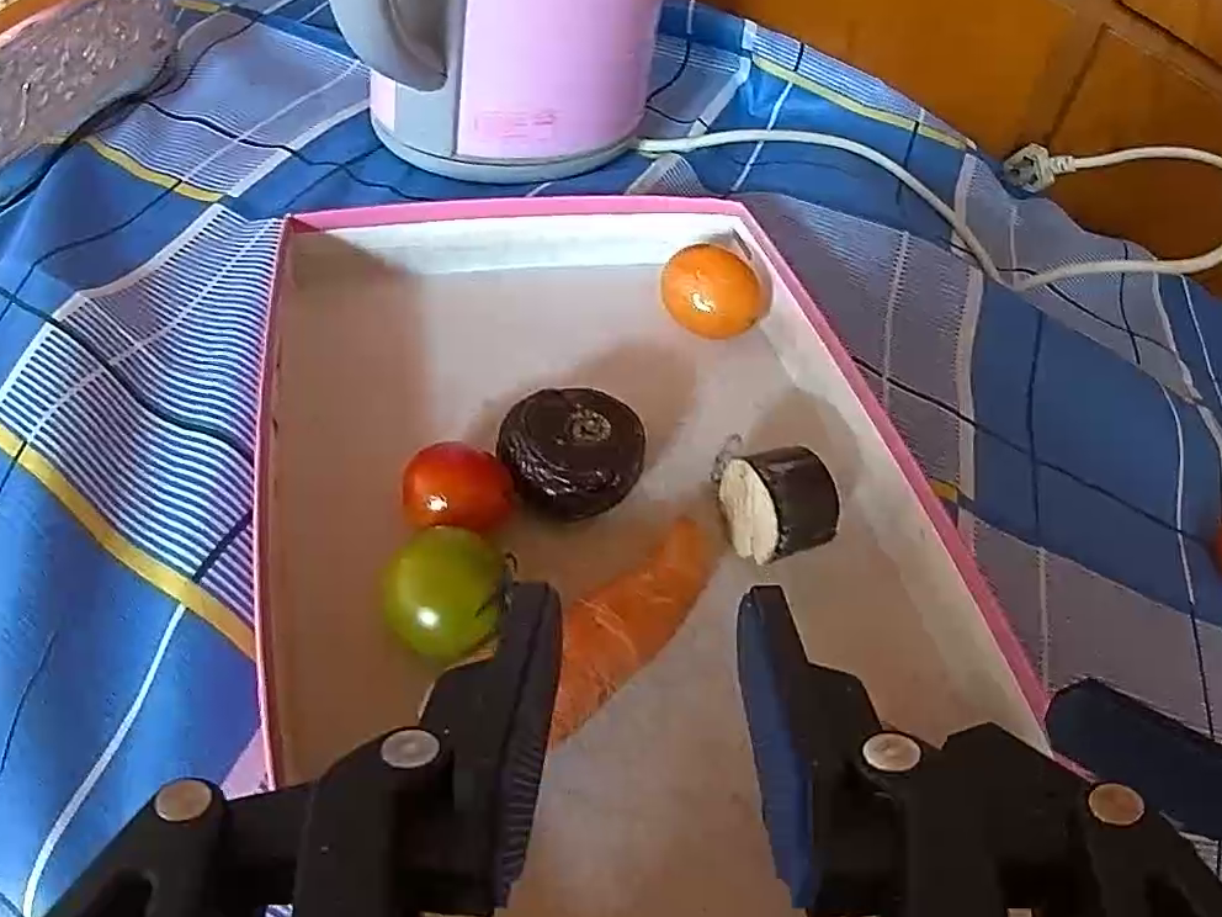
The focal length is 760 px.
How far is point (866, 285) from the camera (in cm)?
34.0
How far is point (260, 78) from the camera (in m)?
0.370
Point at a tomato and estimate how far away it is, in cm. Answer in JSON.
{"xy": [450, 484], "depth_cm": 19.3}
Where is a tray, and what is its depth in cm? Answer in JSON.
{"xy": [415, 323], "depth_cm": 25.9}
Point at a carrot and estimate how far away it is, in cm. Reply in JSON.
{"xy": [621, 624], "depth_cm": 17.4}
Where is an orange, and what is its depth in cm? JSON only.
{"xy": [710, 290], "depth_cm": 27.1}
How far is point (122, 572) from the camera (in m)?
0.171
